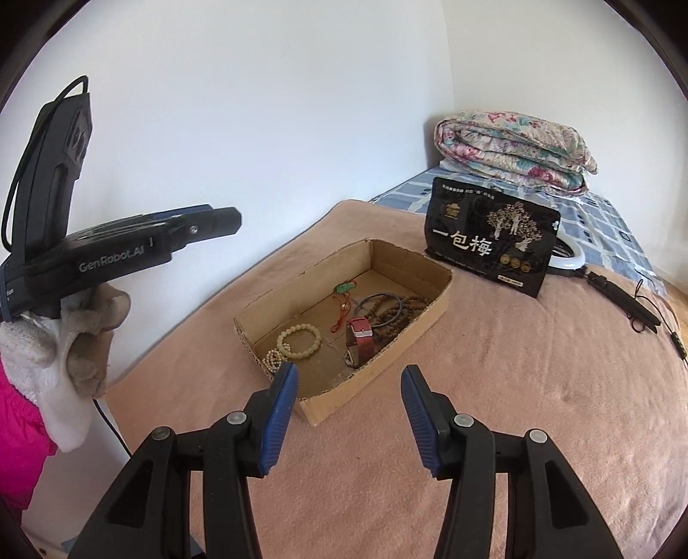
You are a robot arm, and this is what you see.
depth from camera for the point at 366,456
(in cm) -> 23 centimetres
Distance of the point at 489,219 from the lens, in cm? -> 38 centimetres
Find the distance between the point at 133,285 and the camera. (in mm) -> 341 millimetres
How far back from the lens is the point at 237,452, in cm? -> 6 centimetres
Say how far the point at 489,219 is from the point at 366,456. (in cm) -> 39 centimetres
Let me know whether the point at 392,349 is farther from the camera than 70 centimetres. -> no
